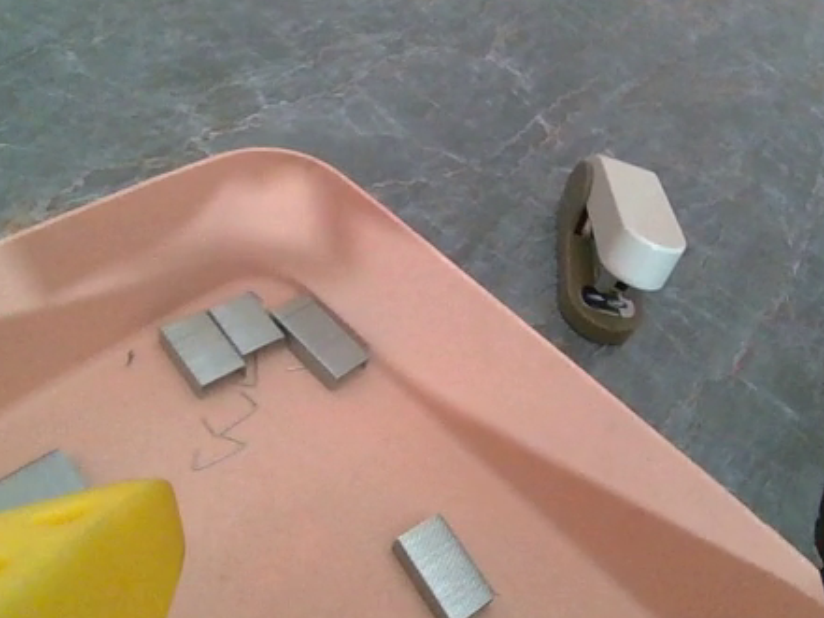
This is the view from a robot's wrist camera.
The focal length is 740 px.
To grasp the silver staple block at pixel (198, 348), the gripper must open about 0.013m.
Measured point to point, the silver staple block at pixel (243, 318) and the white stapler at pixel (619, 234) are 0.108m apart.
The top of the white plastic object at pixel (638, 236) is 0.042m above the table.
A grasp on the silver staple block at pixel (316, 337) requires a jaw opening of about 0.015m.
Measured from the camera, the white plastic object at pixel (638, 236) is 0.212m away.
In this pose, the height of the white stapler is 0.042m.
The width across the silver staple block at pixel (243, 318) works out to 0.012m.
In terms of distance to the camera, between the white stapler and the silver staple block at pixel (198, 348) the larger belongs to the white stapler.
